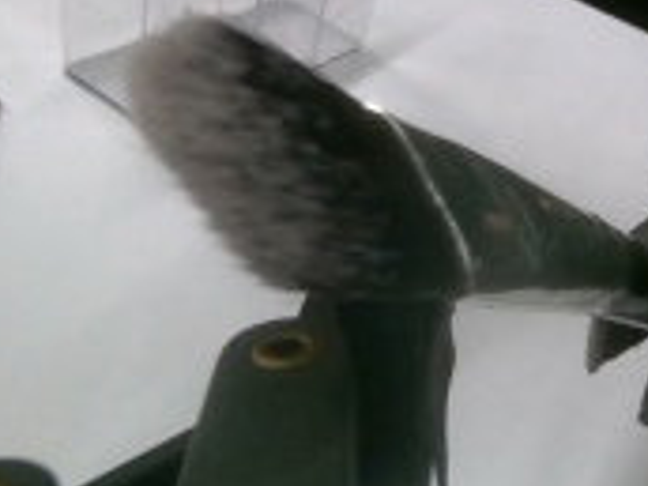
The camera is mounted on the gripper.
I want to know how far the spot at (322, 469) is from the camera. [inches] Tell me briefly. Looking through the camera, the spot at (322, 469) is about 2.4 in away.
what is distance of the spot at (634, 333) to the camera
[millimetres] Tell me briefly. The depth of the spot at (634, 333) is 153 mm.
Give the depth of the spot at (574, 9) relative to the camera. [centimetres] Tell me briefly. The z-distance from the camera to the spot at (574, 9) is 47.5 cm.
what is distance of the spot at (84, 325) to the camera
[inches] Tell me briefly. The distance from the camera to the spot at (84, 325) is 9.9 in.
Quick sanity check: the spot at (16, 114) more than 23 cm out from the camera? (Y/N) Y
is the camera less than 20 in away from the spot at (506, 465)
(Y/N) Y
